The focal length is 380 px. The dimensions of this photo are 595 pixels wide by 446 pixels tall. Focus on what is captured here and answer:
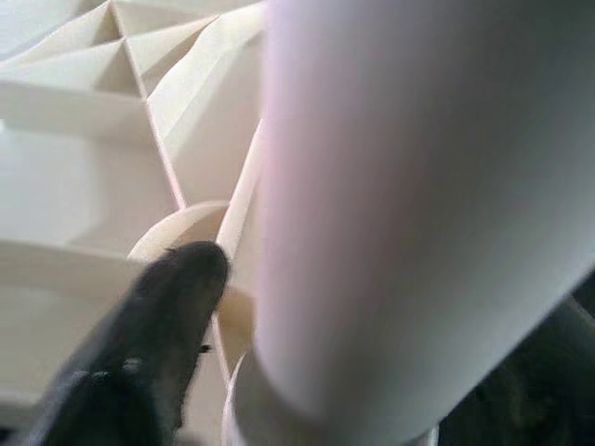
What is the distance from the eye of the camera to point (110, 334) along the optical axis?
6.1cm

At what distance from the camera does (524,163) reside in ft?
0.142

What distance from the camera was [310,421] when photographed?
6.2 centimetres

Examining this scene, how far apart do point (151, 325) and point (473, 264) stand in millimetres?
52

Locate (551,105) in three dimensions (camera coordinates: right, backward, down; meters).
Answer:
(0.027, -0.040, -0.012)

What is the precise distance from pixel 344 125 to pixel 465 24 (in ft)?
0.053

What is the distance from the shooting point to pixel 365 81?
0.139ft

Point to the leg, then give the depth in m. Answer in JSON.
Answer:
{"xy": [408, 186], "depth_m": 0.046}

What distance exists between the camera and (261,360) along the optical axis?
0.218ft

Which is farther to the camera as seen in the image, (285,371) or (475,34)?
(285,371)

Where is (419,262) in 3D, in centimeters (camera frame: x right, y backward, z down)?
(1.7, -5.1, 0.6)

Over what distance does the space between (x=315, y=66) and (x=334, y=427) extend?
5.5 centimetres

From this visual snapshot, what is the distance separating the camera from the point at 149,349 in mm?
61

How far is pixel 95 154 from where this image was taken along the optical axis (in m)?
0.228

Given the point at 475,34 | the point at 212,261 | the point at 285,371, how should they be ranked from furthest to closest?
1. the point at 212,261
2. the point at 285,371
3. the point at 475,34

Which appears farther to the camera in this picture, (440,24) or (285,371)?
(285,371)

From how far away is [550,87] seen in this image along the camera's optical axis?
39 millimetres
